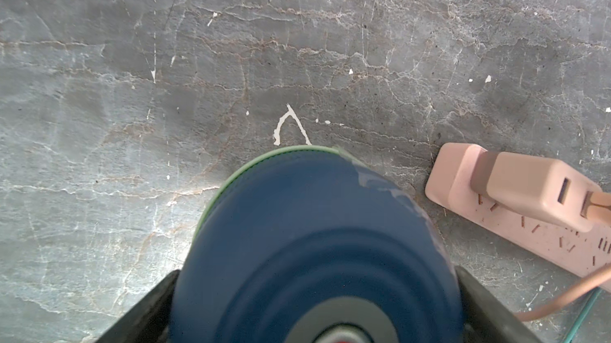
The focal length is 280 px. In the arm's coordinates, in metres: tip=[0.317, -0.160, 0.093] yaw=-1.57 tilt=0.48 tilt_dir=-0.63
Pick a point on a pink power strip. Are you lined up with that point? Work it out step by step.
Pink power strip: at (579, 252)
Going straight down, the gripper lands at: (317, 288)
Gap right in the image ≈ 0.224 m
Gap up in the image ≈ -0.046 m, ignoring height (the point only appears above the landing spot because of the viewpoint)
Image right, in the arm's axes = (cos(yaw), sin(yaw)) = (cos(-1.57), sin(-1.57)) = (0.001, -1.000)
Image up, in the arm's axes = (-sin(yaw), cos(yaw)) = (1.000, 0.001)
Move = gap right × image right + gap up × image up = 0.224 × (0.001, -1.000) + (-0.046) × (1.000, 0.001) = (-0.046, -0.224) m
Goal = tip + move = (0.317, -0.160) + (-0.046, -0.224) = (0.271, -0.384) m
Distance to move = √((-0.046)² + (-0.224)²) = 0.229 m
Lined up (within 0.02 m)? 0.229 ≥ 0.02, so no
